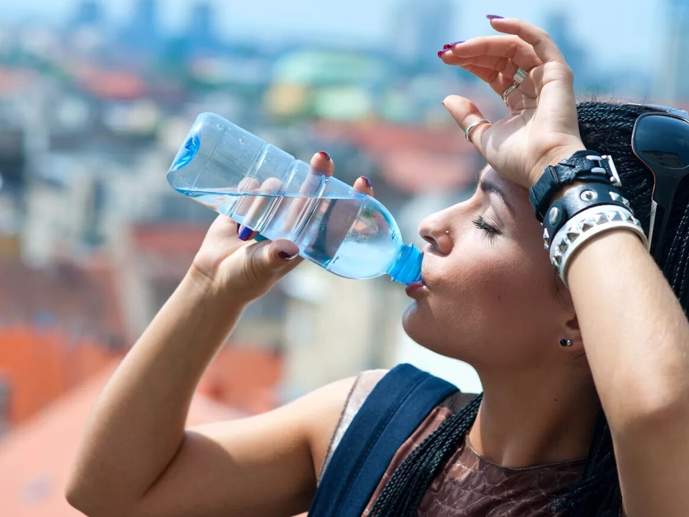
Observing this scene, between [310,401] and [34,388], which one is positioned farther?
[34,388]

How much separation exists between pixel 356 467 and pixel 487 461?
0.22 metres

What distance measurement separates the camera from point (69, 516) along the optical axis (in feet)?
49.3

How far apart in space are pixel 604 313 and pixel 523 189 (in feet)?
1.11

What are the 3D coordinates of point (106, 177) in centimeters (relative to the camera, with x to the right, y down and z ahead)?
(-1111, -380, 5890)

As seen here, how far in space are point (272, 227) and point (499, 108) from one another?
6858cm

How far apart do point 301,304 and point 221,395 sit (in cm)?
1588

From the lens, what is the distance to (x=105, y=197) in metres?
56.8

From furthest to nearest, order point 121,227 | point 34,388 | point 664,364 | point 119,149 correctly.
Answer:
point 119,149, point 121,227, point 34,388, point 664,364

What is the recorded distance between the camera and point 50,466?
52.3 feet

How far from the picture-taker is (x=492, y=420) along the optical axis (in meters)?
1.95

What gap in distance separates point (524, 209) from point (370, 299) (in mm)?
28355

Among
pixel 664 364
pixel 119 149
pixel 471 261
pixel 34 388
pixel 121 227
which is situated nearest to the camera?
pixel 664 364

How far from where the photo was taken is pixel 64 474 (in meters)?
15.3

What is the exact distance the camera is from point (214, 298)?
6.78 ft

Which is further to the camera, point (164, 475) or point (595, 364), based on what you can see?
point (164, 475)

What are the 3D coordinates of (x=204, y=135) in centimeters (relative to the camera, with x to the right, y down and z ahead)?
(-24, -21, 216)

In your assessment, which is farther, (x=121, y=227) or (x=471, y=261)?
(x=121, y=227)

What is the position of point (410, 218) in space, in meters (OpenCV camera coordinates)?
(1.62, -0.99, 30.62)

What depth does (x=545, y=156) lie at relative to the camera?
68.3 inches

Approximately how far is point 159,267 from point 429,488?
37.2m

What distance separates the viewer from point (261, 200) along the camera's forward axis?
7.27 feet

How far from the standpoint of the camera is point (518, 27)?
70.0 inches
